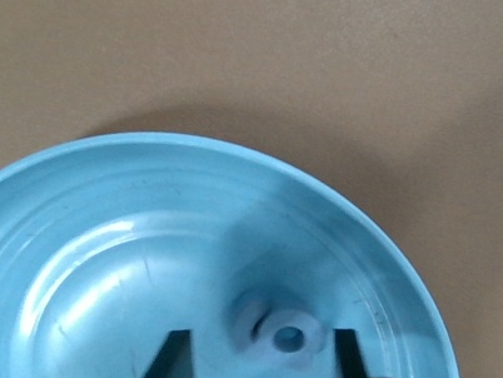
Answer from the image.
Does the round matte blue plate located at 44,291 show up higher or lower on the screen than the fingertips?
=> higher
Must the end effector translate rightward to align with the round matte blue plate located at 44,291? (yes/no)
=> no
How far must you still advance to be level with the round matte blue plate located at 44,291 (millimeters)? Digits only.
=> 17
